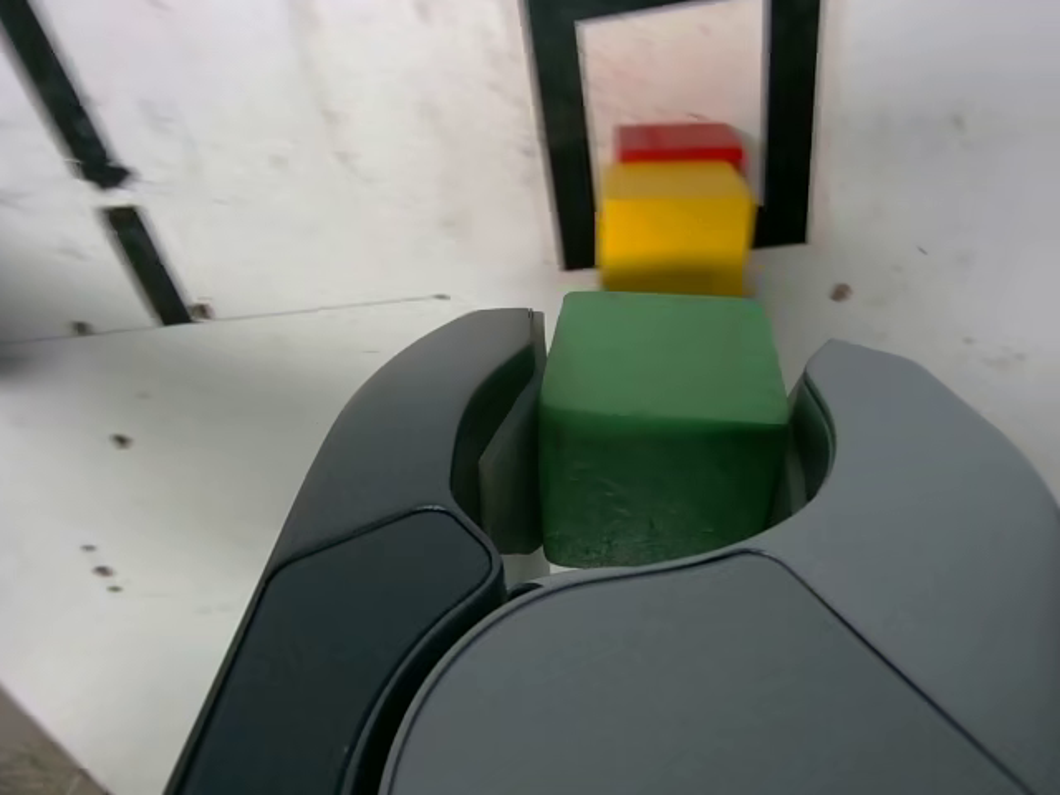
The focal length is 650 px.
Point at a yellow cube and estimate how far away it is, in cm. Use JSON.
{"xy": [674, 224], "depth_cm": 17.2}
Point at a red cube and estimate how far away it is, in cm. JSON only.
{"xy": [704, 139], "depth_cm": 20.4}
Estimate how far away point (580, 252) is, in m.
0.263
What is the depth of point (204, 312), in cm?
29.7
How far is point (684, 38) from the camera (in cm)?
21.7
